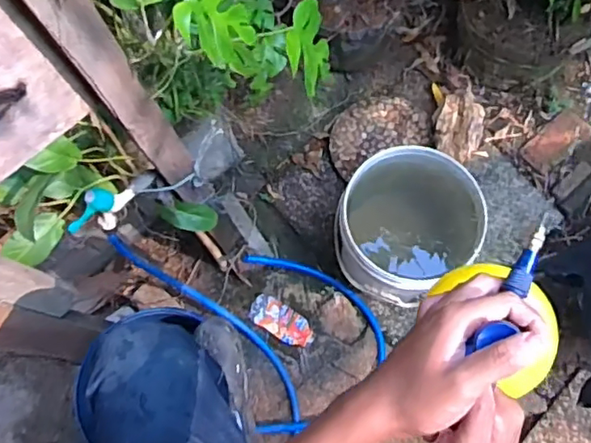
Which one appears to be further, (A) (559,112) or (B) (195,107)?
(A) (559,112)

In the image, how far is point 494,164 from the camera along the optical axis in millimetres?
1594

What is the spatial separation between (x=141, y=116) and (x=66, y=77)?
4.79 inches

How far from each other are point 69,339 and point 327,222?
70.1 centimetres

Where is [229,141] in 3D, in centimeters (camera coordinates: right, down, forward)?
(-17.4, -21.2, 155.9)

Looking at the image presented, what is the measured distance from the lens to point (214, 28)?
2.305 ft

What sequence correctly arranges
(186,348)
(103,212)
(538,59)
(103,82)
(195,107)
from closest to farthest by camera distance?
(186,348) < (103,82) < (103,212) < (195,107) < (538,59)

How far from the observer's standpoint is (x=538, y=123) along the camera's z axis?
1614 mm

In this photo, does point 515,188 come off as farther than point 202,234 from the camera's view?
Yes

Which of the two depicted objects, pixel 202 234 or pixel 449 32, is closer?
pixel 202 234

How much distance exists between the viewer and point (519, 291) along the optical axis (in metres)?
0.442

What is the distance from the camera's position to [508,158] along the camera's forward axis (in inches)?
62.69

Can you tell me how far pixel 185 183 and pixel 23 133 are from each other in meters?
0.331

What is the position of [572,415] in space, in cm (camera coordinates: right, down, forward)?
(67.4, 47.3, 139.8)

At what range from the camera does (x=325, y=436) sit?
0.408m

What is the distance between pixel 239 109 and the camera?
1666 mm

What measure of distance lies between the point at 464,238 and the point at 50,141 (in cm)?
87.1

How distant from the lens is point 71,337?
115.0 cm

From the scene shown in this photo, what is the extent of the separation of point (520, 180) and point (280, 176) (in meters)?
0.657

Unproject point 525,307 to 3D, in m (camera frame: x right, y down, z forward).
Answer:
(0.166, 0.062, 0.418)

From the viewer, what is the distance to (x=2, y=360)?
4.860 feet

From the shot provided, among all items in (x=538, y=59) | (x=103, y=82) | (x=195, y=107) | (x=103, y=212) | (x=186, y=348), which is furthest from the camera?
(x=538, y=59)
